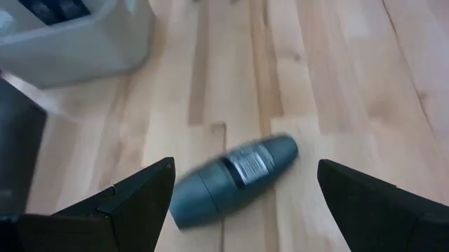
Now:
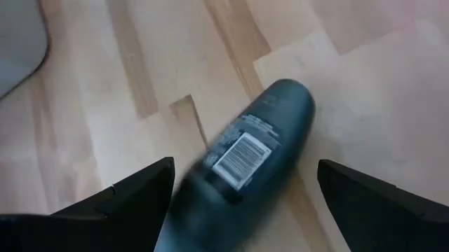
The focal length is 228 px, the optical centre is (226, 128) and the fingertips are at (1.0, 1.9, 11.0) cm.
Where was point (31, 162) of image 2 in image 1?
[99, 124]
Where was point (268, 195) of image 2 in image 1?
[257, 193]
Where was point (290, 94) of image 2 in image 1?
[286, 144]
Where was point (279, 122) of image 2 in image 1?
[275, 155]
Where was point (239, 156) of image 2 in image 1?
[249, 163]
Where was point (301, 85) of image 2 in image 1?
[293, 141]
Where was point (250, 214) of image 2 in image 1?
[244, 199]
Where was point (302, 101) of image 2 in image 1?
[291, 150]
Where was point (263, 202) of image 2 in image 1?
[253, 196]
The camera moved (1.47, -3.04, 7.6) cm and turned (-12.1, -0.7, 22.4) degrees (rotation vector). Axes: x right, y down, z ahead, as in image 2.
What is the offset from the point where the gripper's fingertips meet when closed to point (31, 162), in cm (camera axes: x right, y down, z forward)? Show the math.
Match in image 1: (99, 124)
Lens distortion: small
With the camera's turn undone = (99, 124) rotated by (12.1, 0.7, -22.4) degrees = (101, 125)
Shift in x = 101 - 31 = 70 px
Pixels from centre = 101 - 226 = -125 px
Depth = (focal length · move right - pixels from centre · move ahead) / shift = (228 · 1.47 - (-125) · 7.6) / 70 = (335.16 - (-950)) / 70 = 1285.16 / 70 = 18.4 cm
Right of the camera ≈ -15.9 cm
Down from the camera ≈ 2.8 cm
Offset = (right, down, depth) - fingertips = (-15.9, 2.8, 18.4) - (1.0, 1.9, 11.0) = (-16.9, 0.9, 7.4) cm
Between the fingers? no
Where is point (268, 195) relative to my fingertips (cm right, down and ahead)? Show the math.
Match in image 1: (257, 193)
Lens distortion: small
With the camera's turn undone = (257, 193) rotated by (12.1, 0.7, -22.4) degrees = (271, 128)
Shift in y = 128 - 195 = -67 px
Pixels from centre = 128 - 128 = 0 px
Depth = (focal length · move down - pixels from centre · move ahead) / shift = (228 · (-3.04) - 0 · 7.6) / (-67) = (-693.12 - 0) / (-67) = -693.12 / (-67) = 10.3 cm
Right of the camera = (x - centre x) · depth / focal length = (268 - 226) · 10.3 / 228 = 1.9 cm
Down from the camera = (y - centre y) · depth / focal length = (195 - 128) · 10.3 / 228 = 3.0 cm
Offset = (right, down, depth) - fingertips = (1.9, 3.0, 10.3) - (1.0, 1.9, 11.0) = (0.9, 1.1, -0.7) cm
Between the fingers? yes
